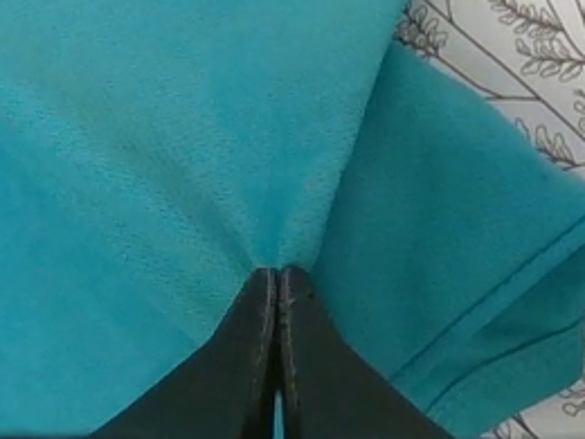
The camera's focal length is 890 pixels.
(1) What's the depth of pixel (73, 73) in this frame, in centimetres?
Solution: 20.2
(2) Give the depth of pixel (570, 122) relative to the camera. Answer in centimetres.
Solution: 20.1
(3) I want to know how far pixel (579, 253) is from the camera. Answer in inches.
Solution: 7.7
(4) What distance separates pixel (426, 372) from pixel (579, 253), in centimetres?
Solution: 4.4
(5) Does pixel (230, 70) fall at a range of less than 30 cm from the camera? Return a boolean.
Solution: true
